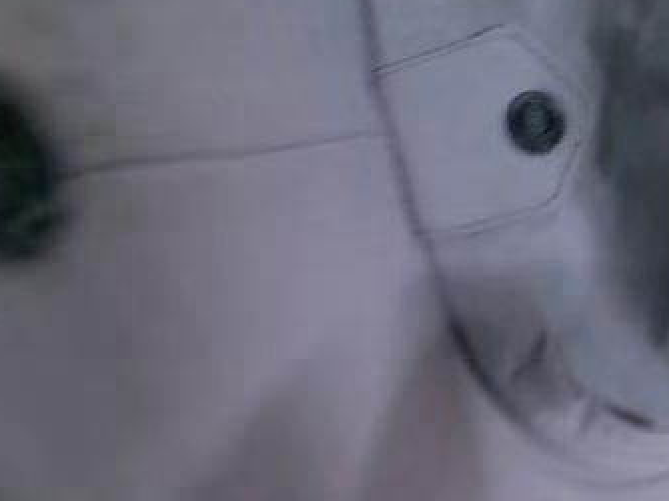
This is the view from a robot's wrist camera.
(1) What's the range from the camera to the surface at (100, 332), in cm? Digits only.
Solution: 8.2
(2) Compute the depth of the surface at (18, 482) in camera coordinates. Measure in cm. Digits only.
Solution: 6.8
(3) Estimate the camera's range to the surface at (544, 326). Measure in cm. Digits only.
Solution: 11.3
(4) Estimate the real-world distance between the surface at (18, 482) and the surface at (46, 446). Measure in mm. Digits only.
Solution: 4
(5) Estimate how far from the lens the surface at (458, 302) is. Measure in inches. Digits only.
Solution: 4.4
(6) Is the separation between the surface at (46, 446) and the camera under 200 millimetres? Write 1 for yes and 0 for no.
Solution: 1
